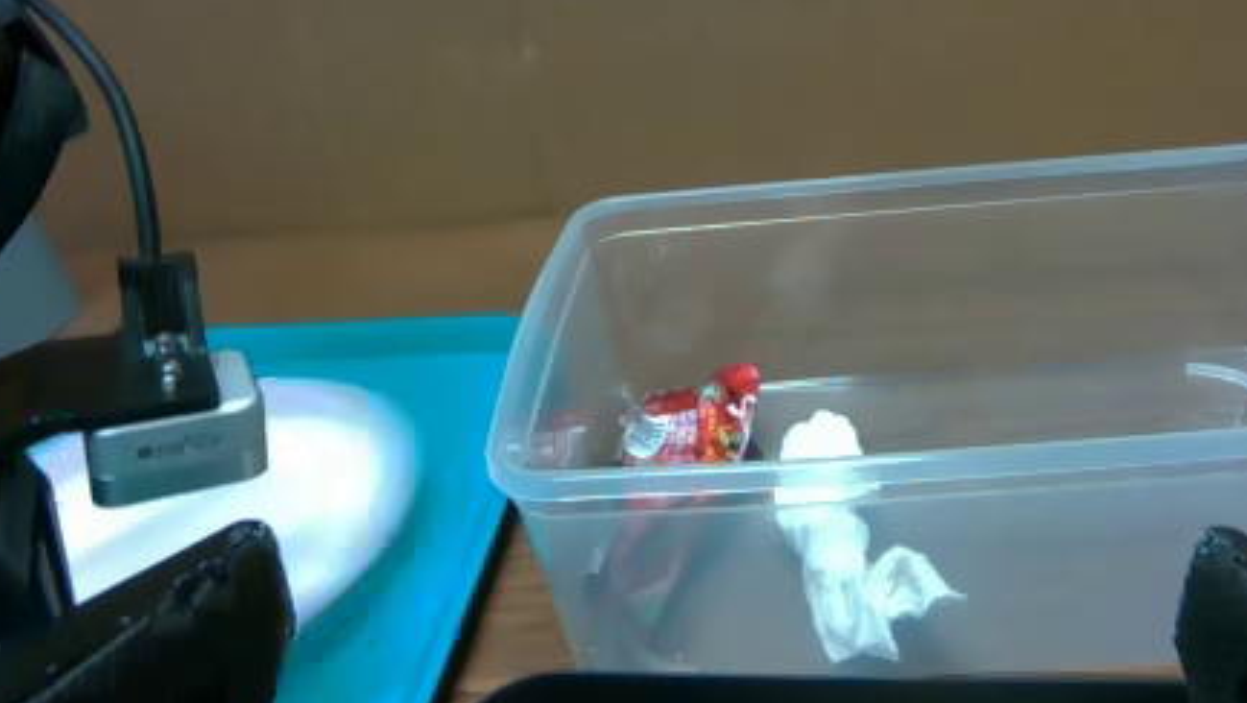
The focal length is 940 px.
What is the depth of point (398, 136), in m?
0.630
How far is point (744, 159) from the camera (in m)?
0.632
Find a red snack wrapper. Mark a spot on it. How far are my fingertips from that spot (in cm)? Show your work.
Where the fingertips would meet: at (726, 575), depth: about 9.5 cm
Red snack wrapper: at (689, 427), depth: about 38.8 cm
Forward = object depth - fingertip depth = 38.8 - 9.5 = 29.3 cm
Right of the fingertips: about -1.6 cm
Down from the fingertips: about 4.6 cm
Total distance = sqrt(forward^2 + right^2 + down^2) = sqrt(29.3^2 + (-1.6)^2 + 4.6^2) = 29.7 cm
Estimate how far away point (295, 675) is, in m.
0.315
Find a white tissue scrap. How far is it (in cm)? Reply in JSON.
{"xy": [862, 594], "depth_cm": 27.9}
